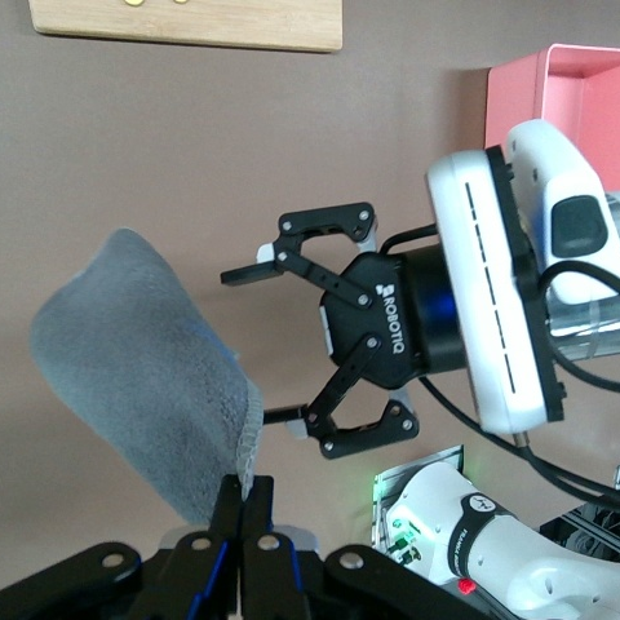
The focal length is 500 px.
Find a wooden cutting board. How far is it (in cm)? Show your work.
Location: (271, 25)
Edge pixels: (34, 25), (341, 25)
Size in the image = 341 - 34 = 307 px
Real size ≈ 33.8 cm
Depth = focal length * real size / size in the image = 500 * 33.8 / 307 = 55.0 cm
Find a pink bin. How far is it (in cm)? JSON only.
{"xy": [590, 91], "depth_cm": 81.1}
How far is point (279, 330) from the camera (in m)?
0.67
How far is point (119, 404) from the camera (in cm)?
17.7
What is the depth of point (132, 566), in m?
0.11
